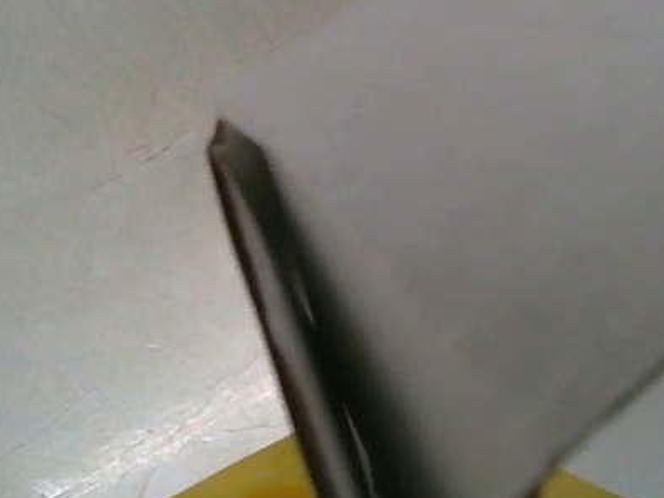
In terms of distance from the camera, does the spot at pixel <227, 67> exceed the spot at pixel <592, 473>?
Nope.
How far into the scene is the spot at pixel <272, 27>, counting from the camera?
21.6 cm.
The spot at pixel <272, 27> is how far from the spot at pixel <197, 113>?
3.8 cm.
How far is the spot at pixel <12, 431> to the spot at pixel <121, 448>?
3.5 cm.
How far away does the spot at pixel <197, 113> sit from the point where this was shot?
21.4 cm.
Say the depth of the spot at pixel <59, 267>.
21.0 cm.
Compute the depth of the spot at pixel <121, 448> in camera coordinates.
23.3 cm.
